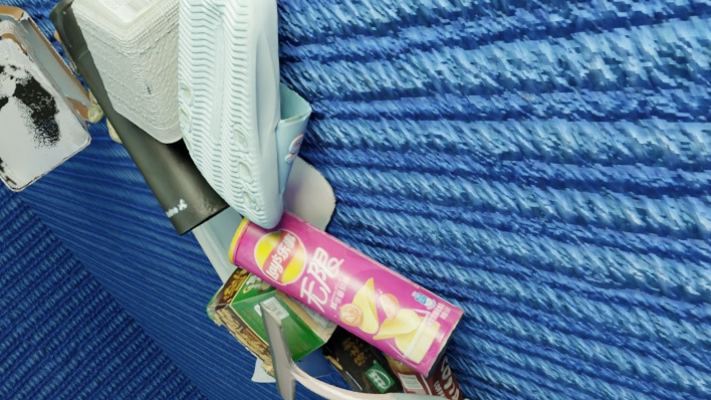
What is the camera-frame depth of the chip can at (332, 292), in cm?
83.1
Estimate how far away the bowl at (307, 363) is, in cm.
133.2
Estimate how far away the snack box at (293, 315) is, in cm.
97.4
